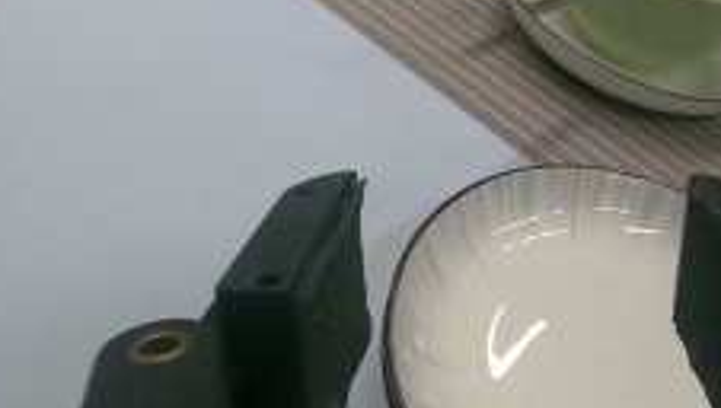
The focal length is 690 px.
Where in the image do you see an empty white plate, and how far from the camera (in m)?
[569, 368], 0.241 m

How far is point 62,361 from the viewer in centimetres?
23.1

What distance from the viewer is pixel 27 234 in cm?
26.4

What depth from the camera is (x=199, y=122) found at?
31.8 cm

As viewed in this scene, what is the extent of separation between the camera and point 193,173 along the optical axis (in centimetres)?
29.6

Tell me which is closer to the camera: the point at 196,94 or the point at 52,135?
the point at 52,135

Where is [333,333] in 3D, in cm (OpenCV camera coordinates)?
(-0.3, 1.7, 9.1)

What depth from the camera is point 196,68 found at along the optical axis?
0.343m

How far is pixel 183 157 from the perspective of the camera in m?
0.301

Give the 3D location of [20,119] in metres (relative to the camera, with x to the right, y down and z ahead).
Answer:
(-0.133, -0.033, 0.303)

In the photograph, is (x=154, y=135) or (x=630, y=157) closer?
(x=154, y=135)

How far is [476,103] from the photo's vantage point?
0.359 meters

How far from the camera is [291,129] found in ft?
1.064

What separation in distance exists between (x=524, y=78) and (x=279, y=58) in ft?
0.441

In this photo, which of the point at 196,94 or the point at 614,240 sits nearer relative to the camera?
the point at 614,240

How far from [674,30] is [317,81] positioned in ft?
0.631

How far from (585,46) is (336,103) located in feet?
0.528

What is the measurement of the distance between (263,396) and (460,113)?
0.286 m
